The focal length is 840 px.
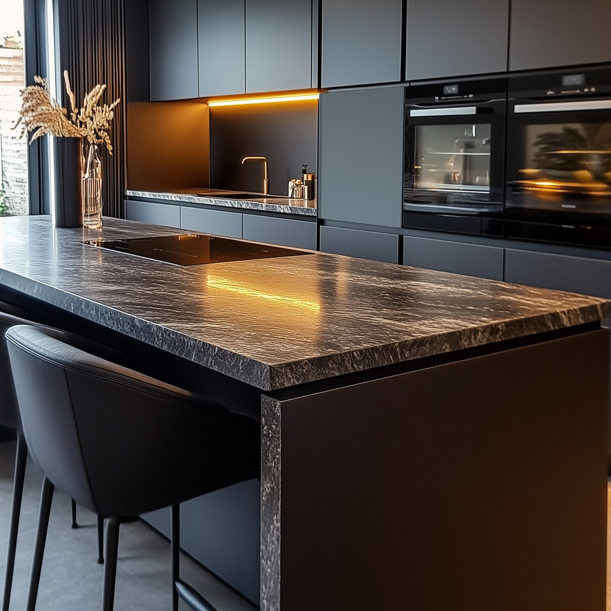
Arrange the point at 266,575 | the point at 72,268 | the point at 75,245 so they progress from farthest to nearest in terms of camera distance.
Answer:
the point at 75,245, the point at 72,268, the point at 266,575

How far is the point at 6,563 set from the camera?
2460 mm

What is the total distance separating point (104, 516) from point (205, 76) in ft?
15.3

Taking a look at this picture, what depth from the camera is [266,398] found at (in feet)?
4.30

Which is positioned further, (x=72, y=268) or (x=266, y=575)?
(x=72, y=268)

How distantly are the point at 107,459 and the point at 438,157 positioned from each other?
2841 mm

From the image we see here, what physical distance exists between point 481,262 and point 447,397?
7.55 feet

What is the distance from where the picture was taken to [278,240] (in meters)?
5.02

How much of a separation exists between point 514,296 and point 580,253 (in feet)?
5.33

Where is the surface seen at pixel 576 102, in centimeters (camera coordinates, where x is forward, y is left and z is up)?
(328, -106, 80)

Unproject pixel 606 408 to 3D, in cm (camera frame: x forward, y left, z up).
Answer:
(183, -66, -23)

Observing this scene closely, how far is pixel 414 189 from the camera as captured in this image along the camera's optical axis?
4.10 m

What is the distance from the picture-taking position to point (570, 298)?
184 cm

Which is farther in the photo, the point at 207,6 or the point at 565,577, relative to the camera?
the point at 207,6

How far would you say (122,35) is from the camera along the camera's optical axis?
20.3 ft

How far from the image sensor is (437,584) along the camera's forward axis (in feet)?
5.02

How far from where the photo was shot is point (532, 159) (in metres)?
3.50

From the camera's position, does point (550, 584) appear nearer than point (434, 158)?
Yes

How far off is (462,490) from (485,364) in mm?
234

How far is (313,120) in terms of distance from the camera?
559 cm

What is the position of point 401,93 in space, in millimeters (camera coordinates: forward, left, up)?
(4098, -473, 1041)

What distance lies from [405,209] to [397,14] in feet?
3.11

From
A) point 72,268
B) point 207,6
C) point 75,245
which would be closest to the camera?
point 72,268
